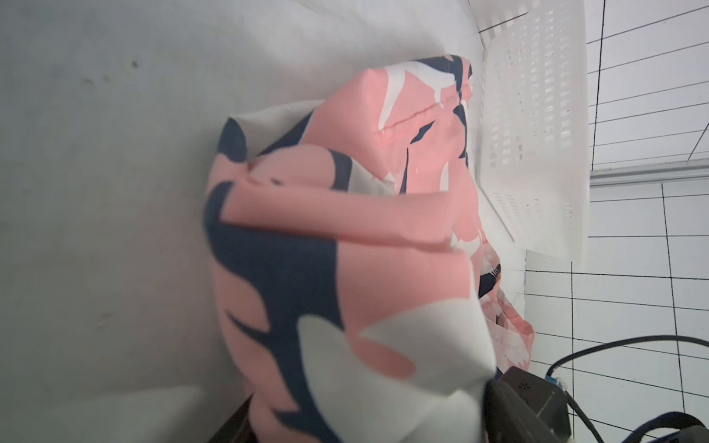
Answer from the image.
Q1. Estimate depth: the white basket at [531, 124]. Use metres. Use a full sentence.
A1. From where the picture was taken, the white basket at [531, 124] is about 0.291 m away.

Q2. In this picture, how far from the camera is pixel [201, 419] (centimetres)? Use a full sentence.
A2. In camera coordinates, pixel [201, 419] has a depth of 9.0 cm.

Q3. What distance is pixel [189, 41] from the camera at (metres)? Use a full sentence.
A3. Pixel [189, 41] appears at a camera distance of 0.088 m.

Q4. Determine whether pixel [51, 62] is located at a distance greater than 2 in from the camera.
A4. yes

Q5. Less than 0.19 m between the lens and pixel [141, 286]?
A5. yes

